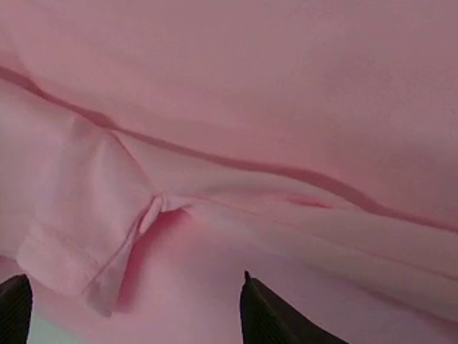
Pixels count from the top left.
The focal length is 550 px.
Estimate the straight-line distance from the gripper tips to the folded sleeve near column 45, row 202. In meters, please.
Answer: The gap between the jaw tips and the folded sleeve near column 45, row 202 is about 0.083 metres.
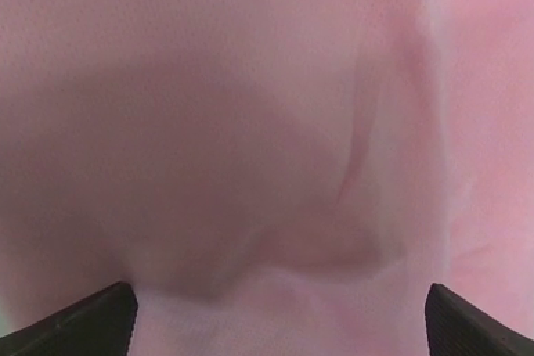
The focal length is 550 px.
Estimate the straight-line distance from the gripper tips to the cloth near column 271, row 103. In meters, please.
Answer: The gap between the jaw tips and the cloth near column 271, row 103 is about 0.051 metres.
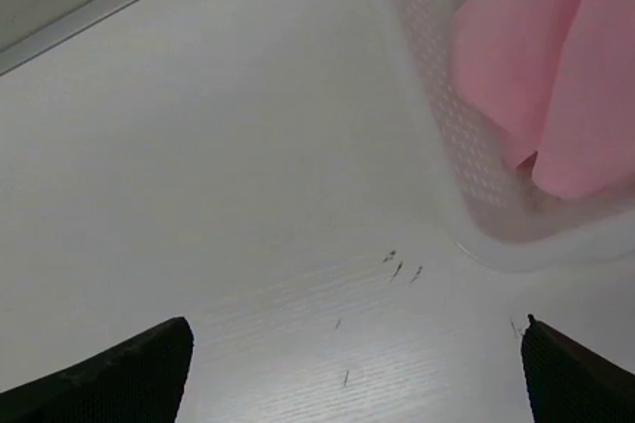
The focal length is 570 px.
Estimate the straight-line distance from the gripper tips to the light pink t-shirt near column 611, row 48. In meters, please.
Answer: The gap between the jaw tips and the light pink t-shirt near column 611, row 48 is about 0.195 metres.
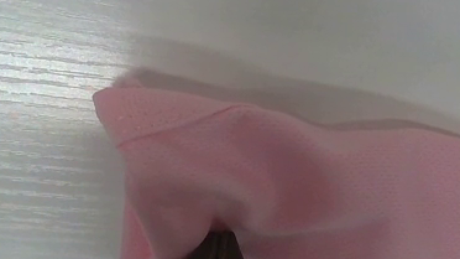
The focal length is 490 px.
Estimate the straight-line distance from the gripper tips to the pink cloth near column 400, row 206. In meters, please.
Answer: The gap between the jaw tips and the pink cloth near column 400, row 206 is about 0.056 metres.
